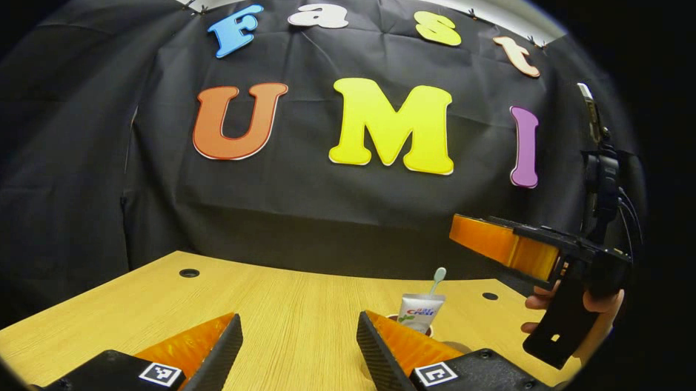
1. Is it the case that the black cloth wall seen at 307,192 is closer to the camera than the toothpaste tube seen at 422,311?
no
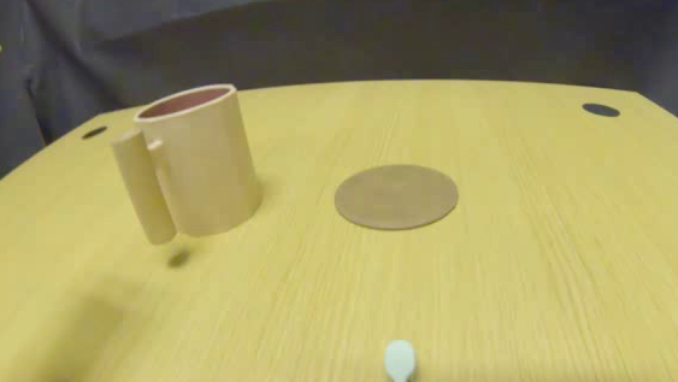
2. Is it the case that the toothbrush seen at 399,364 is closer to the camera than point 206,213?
yes
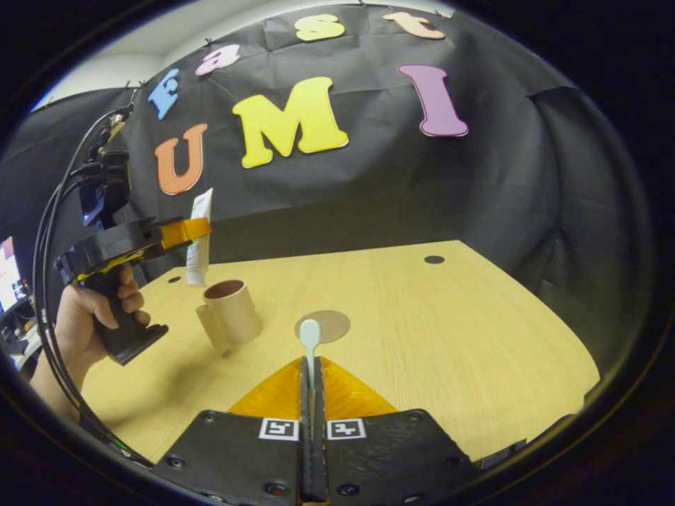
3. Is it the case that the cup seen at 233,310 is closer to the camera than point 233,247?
yes
